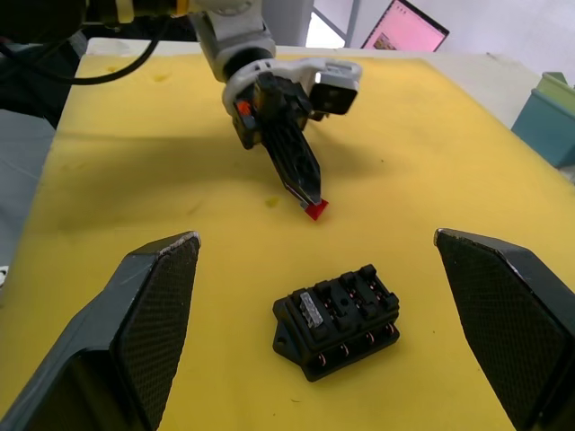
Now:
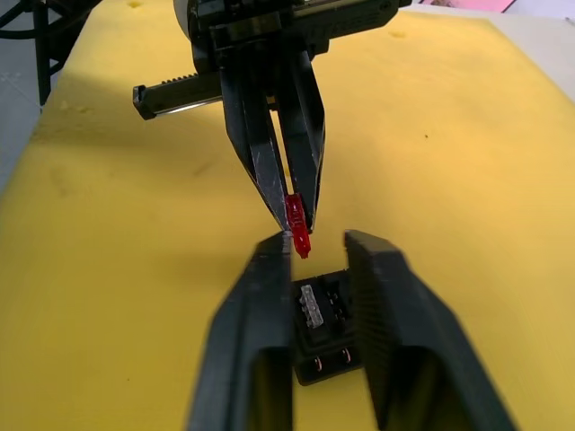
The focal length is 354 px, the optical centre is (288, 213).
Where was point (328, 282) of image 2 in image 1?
[321, 288]
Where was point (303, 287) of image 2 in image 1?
[301, 295]
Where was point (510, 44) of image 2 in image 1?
[443, 77]
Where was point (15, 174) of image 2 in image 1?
[26, 230]
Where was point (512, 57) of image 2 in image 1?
[446, 88]
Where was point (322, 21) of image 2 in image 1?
moved
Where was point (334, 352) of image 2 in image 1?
[334, 348]
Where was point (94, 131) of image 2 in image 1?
[93, 185]
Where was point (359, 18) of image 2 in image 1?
moved
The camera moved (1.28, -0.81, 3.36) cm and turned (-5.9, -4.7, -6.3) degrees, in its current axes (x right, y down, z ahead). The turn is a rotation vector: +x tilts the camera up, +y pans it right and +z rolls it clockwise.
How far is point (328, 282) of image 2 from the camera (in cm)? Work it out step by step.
Match in image 1: (321, 288)
Lens distortion: small
Corrected for the turn = (321, 288) rotated by (5.9, 4.7, 6.3) degrees = (343, 256)
Parallax in y = 256 − 282 = -26 px
Pixels from centre = 256 − 213 = 43 px
Depth = (focal length × move down − pixels from centre × move ahead) ÷ parallax = (354 × (-0.81) − 43 × 3.36) ÷ (-26) = (-286.74 − 144.48) ÷ (-26) = -431.22 ÷ (-26) = 16.6 cm
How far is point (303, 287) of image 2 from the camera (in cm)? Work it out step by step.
Match in image 1: (301, 295)
Lens distortion: small
Corrected for the turn = (301, 295) rotated by (5.9, 4.7, 6.3) degrees = (323, 260)
Parallax in y = 260 − 287 = -27 px
Pixels from centre = 260 − 213 = 47 px
Depth = (focal length × move down − pixels from centre × move ahead) ÷ parallax = (354 × (-0.81) − 47 × 3.36) ÷ (-27) = (-286.74 − 157.92) ÷ (-27) = -444.66 ÷ (-27) = 16.5 cm
